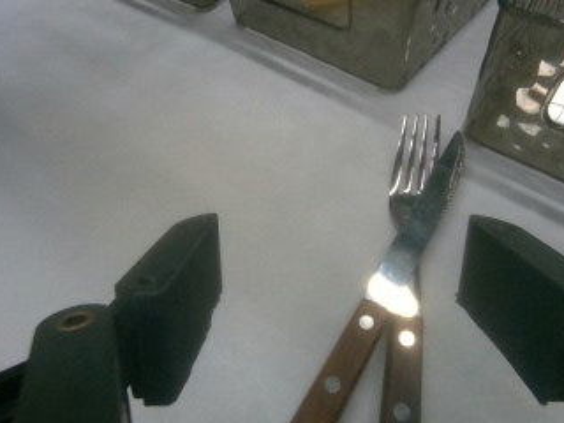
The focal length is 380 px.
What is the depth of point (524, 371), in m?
0.078
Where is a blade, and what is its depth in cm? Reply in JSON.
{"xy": [388, 289], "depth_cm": 16.5}
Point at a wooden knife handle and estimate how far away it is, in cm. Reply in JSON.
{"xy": [326, 400], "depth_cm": 14.2}
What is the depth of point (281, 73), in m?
0.261
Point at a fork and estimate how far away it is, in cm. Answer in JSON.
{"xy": [416, 159], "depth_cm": 21.0}
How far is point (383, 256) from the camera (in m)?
0.182
